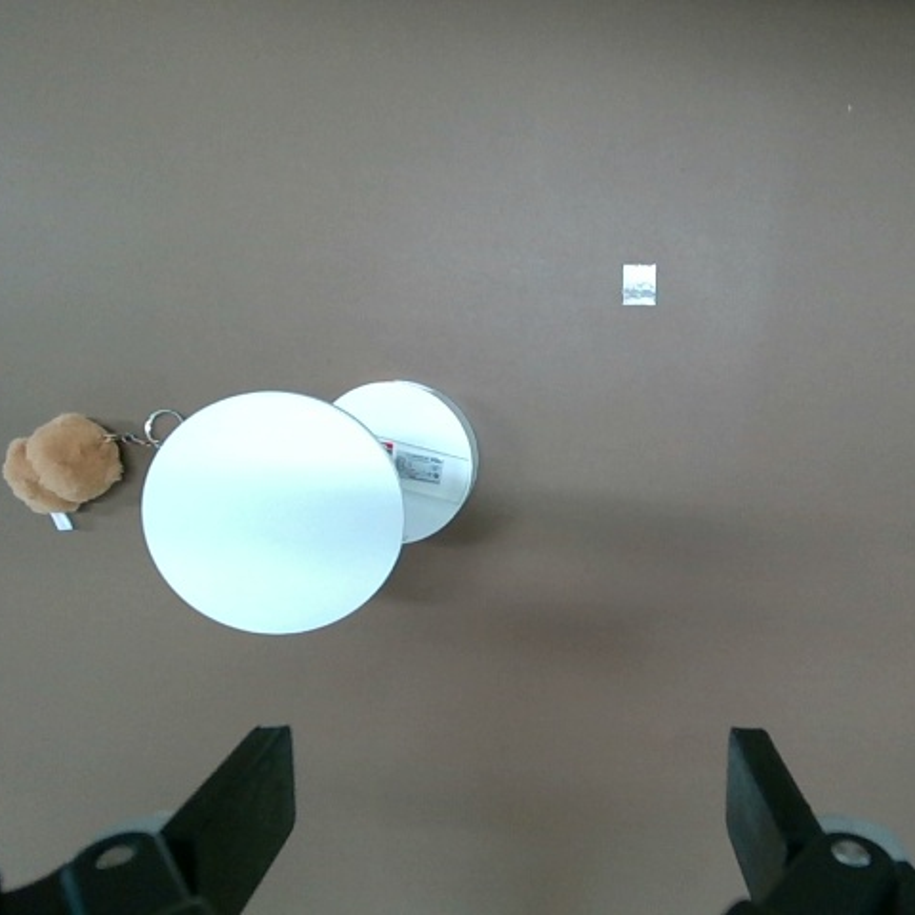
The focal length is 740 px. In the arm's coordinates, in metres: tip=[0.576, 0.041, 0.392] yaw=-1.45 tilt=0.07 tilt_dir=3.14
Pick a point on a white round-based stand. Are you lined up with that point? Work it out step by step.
White round-based stand: at (427, 437)
Going straight down, the gripper lands at: (550, 466)
Error right in the picture: about -0.085 m
Error up in the picture: about 0.026 m
Picture right, in the arm's axes = (cos(yaw), sin(yaw)) = (cos(-1.45), sin(-1.45)) = (0.121, -0.993)
Picture up, in the arm's axes = (-sin(yaw), cos(yaw)) = (0.993, 0.121)
Move = error right * picture right + error up * picture up = -0.085 * (0.121, -0.993) + 0.026 * (0.993, 0.121) = (0.016, 0.088) m
New position = tip + move = (0.576, 0.041) + (0.016, 0.088) = (0.592, 0.129) m
Length of the move = sqrt(0.016^2 + 0.088^2) = 0.089 m
Lined up (within 0.02 m)? 0.089 >= 0.02, so no
